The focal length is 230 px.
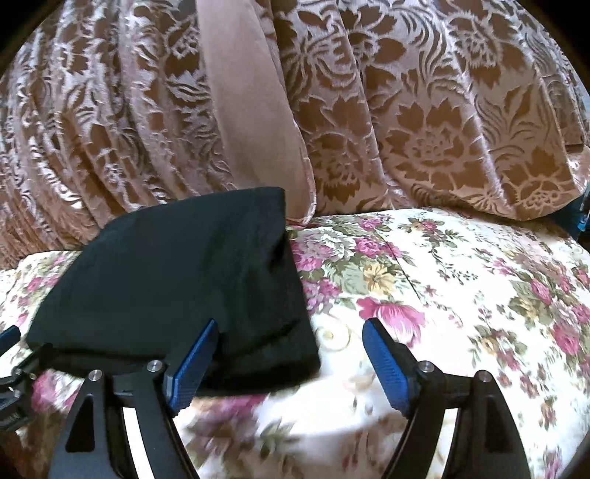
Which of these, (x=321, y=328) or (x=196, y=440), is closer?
(x=196, y=440)

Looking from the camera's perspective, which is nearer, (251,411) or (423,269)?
(251,411)

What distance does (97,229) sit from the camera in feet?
1.164

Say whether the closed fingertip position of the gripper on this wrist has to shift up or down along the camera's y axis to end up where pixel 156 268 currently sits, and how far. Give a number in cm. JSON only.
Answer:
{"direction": "up", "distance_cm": 2.6}

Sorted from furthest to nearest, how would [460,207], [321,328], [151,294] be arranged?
[460,207] → [321,328] → [151,294]

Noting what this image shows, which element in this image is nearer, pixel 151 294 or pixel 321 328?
pixel 151 294

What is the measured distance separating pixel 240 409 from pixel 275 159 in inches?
10.85

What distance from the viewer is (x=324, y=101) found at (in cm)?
26.7

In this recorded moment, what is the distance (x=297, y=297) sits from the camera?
134 millimetres

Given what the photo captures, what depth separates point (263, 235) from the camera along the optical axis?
0.189 m

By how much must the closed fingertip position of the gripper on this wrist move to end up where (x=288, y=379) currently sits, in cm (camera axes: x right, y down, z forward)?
(-0.2, 4.4, 0.4)

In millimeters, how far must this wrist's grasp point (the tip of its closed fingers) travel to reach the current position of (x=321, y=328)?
67

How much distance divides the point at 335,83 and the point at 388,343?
1.070 ft

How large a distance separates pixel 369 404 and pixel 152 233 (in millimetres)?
260

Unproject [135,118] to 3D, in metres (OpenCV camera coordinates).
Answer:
(-0.247, -0.221, 0.248)

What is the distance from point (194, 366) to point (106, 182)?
0.420 metres

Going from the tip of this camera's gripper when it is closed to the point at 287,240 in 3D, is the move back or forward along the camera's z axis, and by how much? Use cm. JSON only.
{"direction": "forward", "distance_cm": 5.9}

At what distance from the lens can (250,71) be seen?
200 mm

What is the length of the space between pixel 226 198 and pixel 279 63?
18.8 cm

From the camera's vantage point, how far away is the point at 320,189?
376mm

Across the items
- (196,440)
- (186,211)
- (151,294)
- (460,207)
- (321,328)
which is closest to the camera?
(196,440)

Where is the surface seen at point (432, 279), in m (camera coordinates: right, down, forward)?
(0.164, 0.026, 0.224)

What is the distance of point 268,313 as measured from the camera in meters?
0.123

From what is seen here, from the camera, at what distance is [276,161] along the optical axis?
10.92 inches

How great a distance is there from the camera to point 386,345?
3.49 inches

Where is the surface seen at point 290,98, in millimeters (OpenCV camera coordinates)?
(0, -227, 267)

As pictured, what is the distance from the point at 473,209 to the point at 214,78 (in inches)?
19.79
